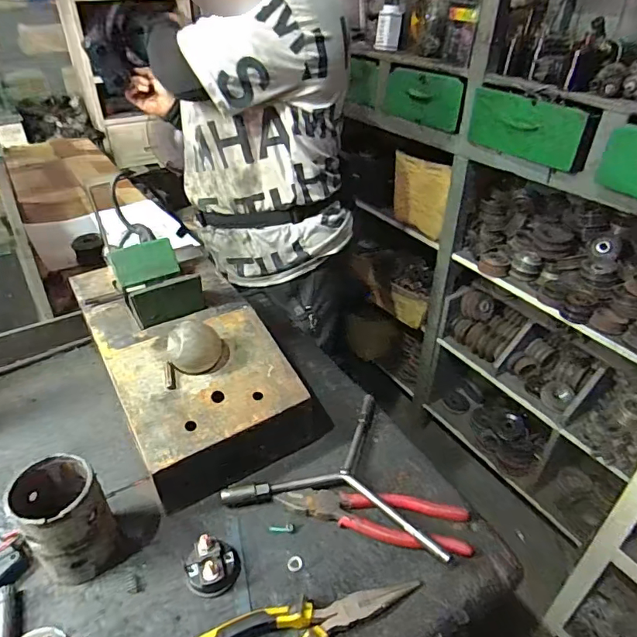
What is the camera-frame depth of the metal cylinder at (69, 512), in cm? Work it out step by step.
Opposite edges: (30, 464), (101, 574)
Real span parallel to the image plane ≈ 11.9 cm
Apparent span = √((101 − 30)² + (574 − 464)²) = 131 px
Focal length ≈ 480 px
Depth = focal length × real span / apparent span = 480 × 11.9 / 131 = 43.6 cm
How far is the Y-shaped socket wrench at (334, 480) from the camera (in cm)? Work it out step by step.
Opposite edges: (366, 395), (447, 563)
Real span parallel to the image plane ≈ 21.1 cm
Apparent span = √((447 − 366)² + (563 − 395)²) = 187 px
Depth = focal length × real span / apparent span = 480 × 21.1 / 187 = 54.2 cm
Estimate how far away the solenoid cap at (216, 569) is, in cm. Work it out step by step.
Opposite edges: (225, 541), (196, 594)
Real span parallel to the image plane ≈ 5.5 cm
Apparent span = √((225 − 196)² + (594 − 541)²) = 60 px
Depth = focal length × real span / apparent span = 480 × 5.5 / 60 = 44.0 cm
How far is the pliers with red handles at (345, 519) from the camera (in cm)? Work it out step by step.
Opposite edges: (289, 492), (467, 521)
Real span parallel to the image plane ≈ 18.4 cm
Apparent span = √((467 − 289)² + (521 − 492)²) = 180 px
Depth = focal length × real span / apparent span = 480 × 18.4 / 180 = 49.1 cm
